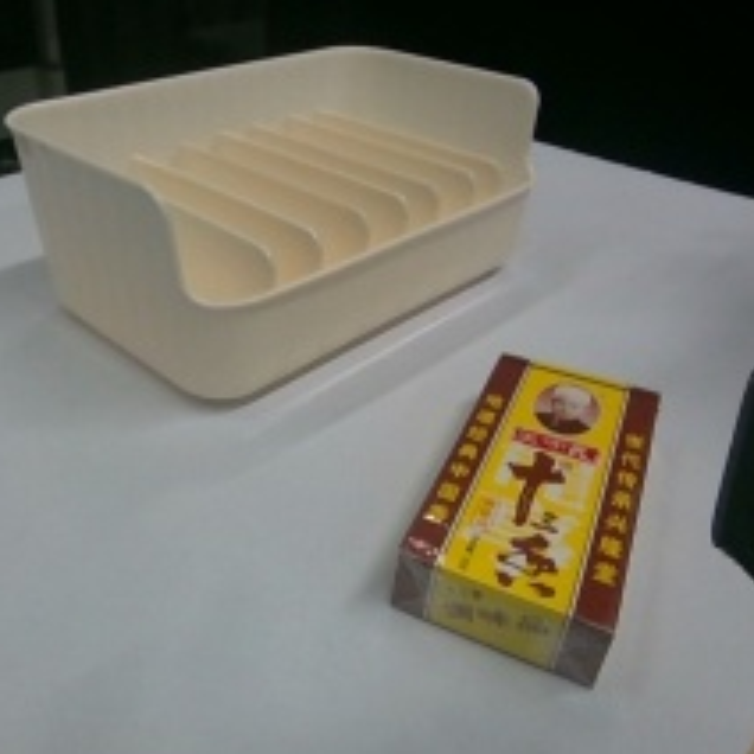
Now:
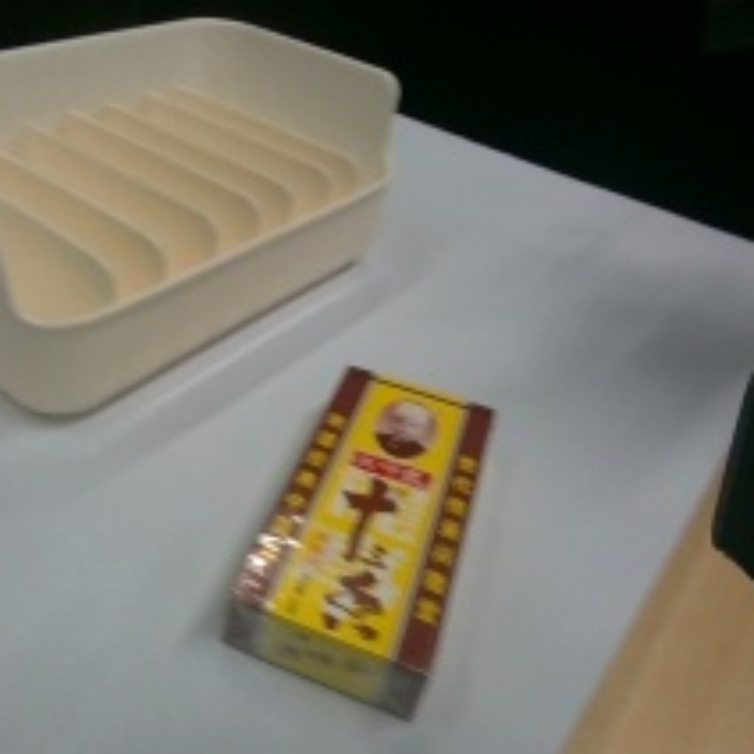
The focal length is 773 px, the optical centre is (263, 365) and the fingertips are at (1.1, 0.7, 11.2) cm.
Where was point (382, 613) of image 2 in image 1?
[557, 572]
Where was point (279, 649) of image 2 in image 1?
[450, 610]
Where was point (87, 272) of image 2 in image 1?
[250, 259]
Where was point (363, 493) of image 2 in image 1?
[528, 465]
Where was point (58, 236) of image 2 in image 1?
[223, 228]
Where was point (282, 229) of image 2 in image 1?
[432, 226]
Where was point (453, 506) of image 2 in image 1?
[623, 479]
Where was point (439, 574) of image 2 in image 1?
[614, 539]
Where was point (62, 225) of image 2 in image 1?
[223, 225]
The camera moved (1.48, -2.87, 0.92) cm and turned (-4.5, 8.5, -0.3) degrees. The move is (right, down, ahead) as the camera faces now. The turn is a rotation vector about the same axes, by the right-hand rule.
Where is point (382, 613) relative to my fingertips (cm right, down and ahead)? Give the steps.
Same point in image 1: (557, 572)
Lens distortion: small
Corrected for the turn = (557, 572) rotated by (4.5, -8.5, 0.3) degrees = (427, 502)
Shift in y = 502 - 613 = -111 px
Pixels from centre = 502 - 365 = 137 px
Depth = (focal length × move down - pixels from centre × move ahead) / shift = (773 × (-2.87) - 137 × 0.92) / (-111) = (-2218.51 - 126.04) / (-111) = -2344.55 / (-111) = 21.1 cm
Right of the camera = (x - centre x) × depth / focal length = (382 - 263) × 21.1 / 773 = 3.2 cm
Down from the camera = (y - centre y) × depth / focal length = (613 - 365) × 21.1 / 773 = 6.8 cm
Offset = (right, down, depth) - fingertips = (3.2, 6.8, 21.1) - (1.1, 0.7, 11.2) = (2.1, 6.1, 9.9) cm
Between the fingers? no
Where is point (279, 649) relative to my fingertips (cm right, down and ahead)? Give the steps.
Same point in image 1: (450, 610)
Lens distortion: small
Corrected for the turn = (450, 610) rotated by (4.5, -8.5, 0.3) degrees = (328, 540)
Shift in y = 540 - 649 = -109 px
Pixels from centre = 540 - 365 = 175 px
Depth = (focal length × move down - pixels from centre × move ahead) / shift = (773 × (-2.87) - 175 × 0.92) / (-109) = (-2218.51 - 161) / (-109) = -2379.51 / (-109) = 21.8 cm
Right of the camera = (x - centre x) × depth / focal length = (279 - 263) × 21.8 / 773 = 0.5 cm
Down from the camera = (y - centre y) × depth / focal length = (649 - 365) × 21.8 / 773 = 8.0 cm
Offset = (right, down, depth) - fingertips = (0.5, 8.0, 21.8) - (1.1, 0.7, 11.2) = (-0.6, 7.3, 10.6) cm
Between the fingers? no
